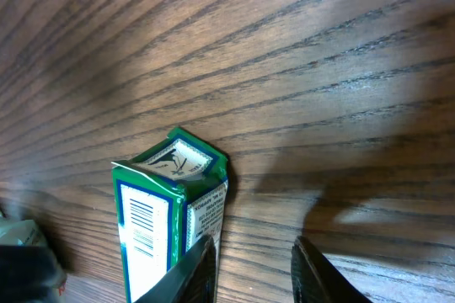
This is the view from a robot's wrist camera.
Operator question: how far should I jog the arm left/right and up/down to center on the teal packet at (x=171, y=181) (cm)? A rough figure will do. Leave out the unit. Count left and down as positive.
2, -3
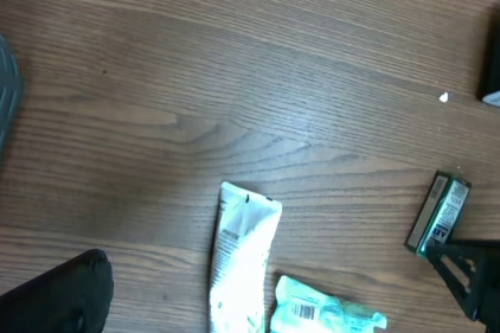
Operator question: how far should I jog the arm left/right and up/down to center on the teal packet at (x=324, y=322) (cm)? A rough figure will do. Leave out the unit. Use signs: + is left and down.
-2, 24
